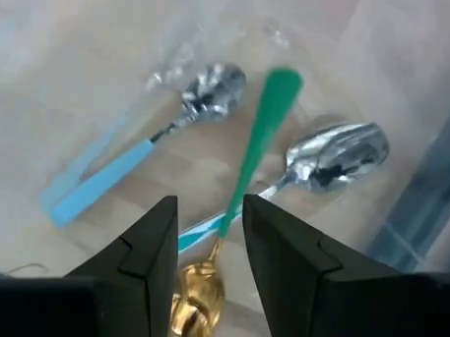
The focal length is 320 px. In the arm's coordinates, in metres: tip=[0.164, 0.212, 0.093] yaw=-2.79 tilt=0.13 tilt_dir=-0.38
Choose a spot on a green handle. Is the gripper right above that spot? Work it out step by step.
Green handle: pixel (260, 144)
Where the gripper would land: (218, 143)
Error right in the picture ≈ 0.028 m
Error up in the picture ≈ -0.001 m
Picture right, in the arm's axes = (cos(yaw), sin(yaw)) = (cos(-2.79), sin(-2.79)) = (-0.939, -0.344)
Picture up, in the arm's axes = (-sin(yaw), cos(yaw)) = (0.344, -0.939)
Move = error right · picture right + error up · picture up = 0.028 · (-0.939, -0.344) + (-0.001) · (0.344, -0.939) = (-0.027, -0.009) m
Target = tip + move = (0.164, 0.212) + (-0.027, -0.009) = (0.137, 0.203) m
Length of the move = √((-0.027)² + (-0.009)²) = 0.028 m
Lined up (within 0.02 m)? 0.028 ≥ 0.02, so no
